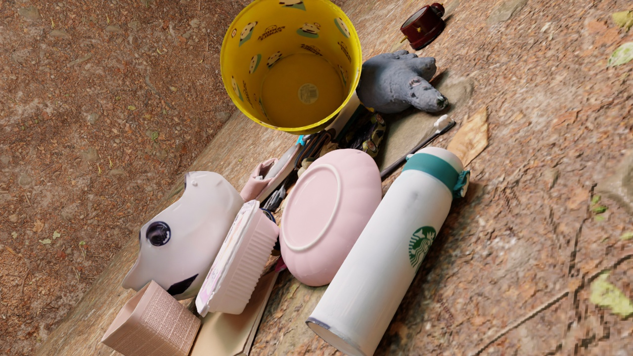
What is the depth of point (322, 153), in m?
0.752
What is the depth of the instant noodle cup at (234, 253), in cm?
67.5
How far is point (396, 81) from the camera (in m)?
0.755
